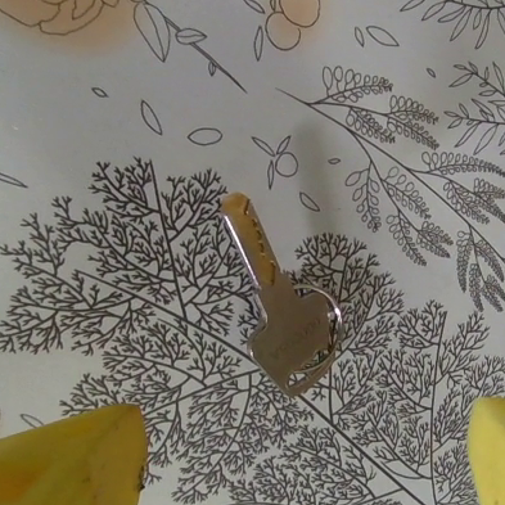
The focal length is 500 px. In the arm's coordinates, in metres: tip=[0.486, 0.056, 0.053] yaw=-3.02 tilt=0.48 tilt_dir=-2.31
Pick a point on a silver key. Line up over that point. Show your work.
Silver key: pixel (279, 314)
Where the gripper would land: (258, 364)
Error right in the image ≈ 0.005 m
Error up in the image ≈ 0.011 m
Image right, in the arm's axes = (cos(yaw), sin(yaw)) = (cos(-3.02), sin(-3.02)) = (-0.993, -0.121)
Image up, in the arm's axes = (-sin(yaw), cos(yaw)) = (0.121, -0.993)
Move = error right × image right + error up × image up = 0.005 × (-0.993, -0.121) + 0.011 × (0.121, -0.993) = (-0.004, -0.012) m
Goal = tip + move = (0.486, 0.056) + (-0.004, -0.012) = (0.482, 0.044) m
Distance to move = √((-0.004)² + (-0.012)²) = 0.013 m
Lined up already (within 0.02 m)? 0.013 < 0.02, so yes
